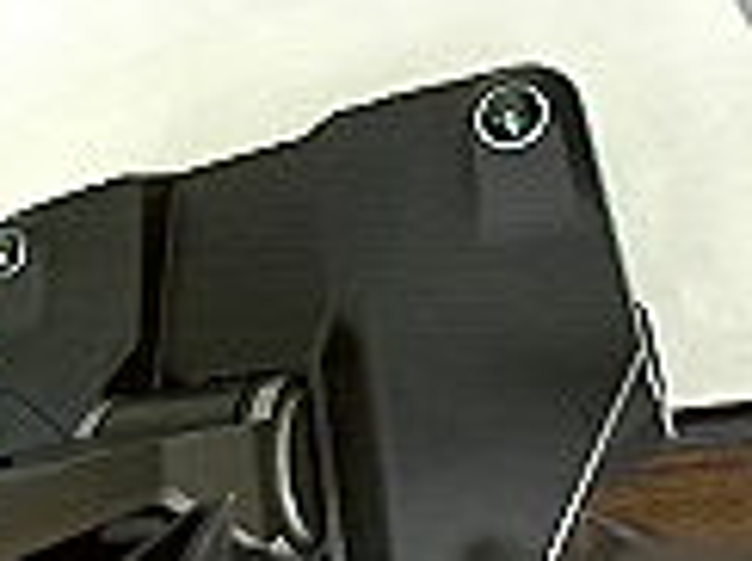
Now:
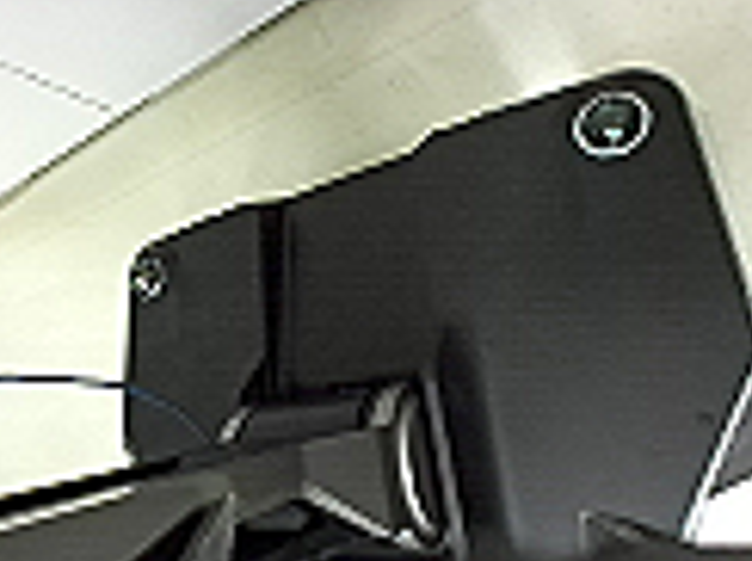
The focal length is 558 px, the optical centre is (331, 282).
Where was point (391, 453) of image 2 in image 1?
[269, 449]
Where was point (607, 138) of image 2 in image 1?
[506, 131]
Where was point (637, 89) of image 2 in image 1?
[537, 82]
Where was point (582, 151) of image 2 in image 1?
[482, 142]
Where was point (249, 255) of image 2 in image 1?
[128, 232]
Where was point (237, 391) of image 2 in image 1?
[101, 383]
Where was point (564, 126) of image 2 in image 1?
[465, 115]
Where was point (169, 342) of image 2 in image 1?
[29, 325]
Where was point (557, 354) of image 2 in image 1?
[447, 348]
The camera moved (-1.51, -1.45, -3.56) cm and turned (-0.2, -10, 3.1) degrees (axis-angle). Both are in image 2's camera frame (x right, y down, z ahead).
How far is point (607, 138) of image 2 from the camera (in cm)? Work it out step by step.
Same point in image 1: (506, 131)
Lens distortion: small
With the camera's turn undone = (506, 131) rotated by (0.2, 10, -3.1) degrees = (611, 105)
Parallax in y = 105 − 138 = -33 px
Pixels from centre = 105 − 282 = -177 px
Depth = (focal length × move down − pixels from centre × move ahead) ÷ parallax = (558 × (-1.45) − (-177) × (-3.56)) ÷ (-33) = (-809.1 − 630.12) ÷ (-33) = -1439.22 ÷ (-33) = 43.6 cm
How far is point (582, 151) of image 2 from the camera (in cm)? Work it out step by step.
Same point in image 1: (482, 142)
Lens distortion: small
With the camera's turn undone = (482, 142) rotated by (0.2, 10, -3.1) degrees = (584, 120)
Parallax in y = 120 − 151 = -31 px
Pixels from centre = 120 − 282 = -162 px
Depth = (focal length × move down − pixels from centre × move ahead) ÷ parallax = (558 × (-1.45) − (-162) × (-3.56)) ÷ (-31) = (-809.1 − 576.72) ÷ (-31) = -1385.82 ÷ (-31) = 44.7 cm
